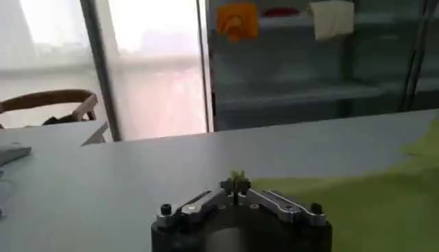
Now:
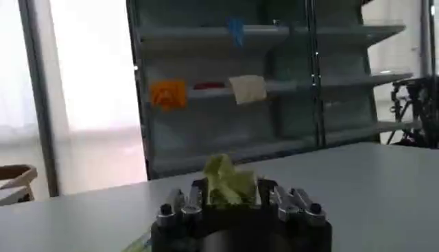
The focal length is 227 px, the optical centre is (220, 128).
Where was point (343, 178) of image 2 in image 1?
out of view
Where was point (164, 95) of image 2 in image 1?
[233, 23]
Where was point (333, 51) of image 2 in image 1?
out of view
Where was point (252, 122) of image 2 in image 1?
[319, 59]
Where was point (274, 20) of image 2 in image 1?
out of view
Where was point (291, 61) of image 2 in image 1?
out of view
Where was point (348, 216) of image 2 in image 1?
out of view
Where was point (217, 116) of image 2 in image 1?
[280, 50]
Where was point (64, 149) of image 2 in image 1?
[118, 77]
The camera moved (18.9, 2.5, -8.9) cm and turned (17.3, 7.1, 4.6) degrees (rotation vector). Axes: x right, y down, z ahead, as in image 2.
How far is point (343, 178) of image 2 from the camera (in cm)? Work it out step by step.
In image 1: out of view, so can't triangulate
Estimated depth: about 48.2 cm
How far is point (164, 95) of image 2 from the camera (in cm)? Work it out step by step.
In image 1: (233, 23)
Lens distortion: small
Without the rotation = (233, 23) rotated by (-17.3, -7.1, -4.6) degrees = (200, 98)
Shift in x = 200 - 164 = 36 px
Pixels from centre = 200 - 220 = -20 px
Depth = (focal length * move right - pixels from centre * move ahead) / shift = (227 * 18.9 - (-20) * (-8.9)) / 36 = (4290.3 - 178) / 36 = 4112.3 / 36 = 114.2 cm
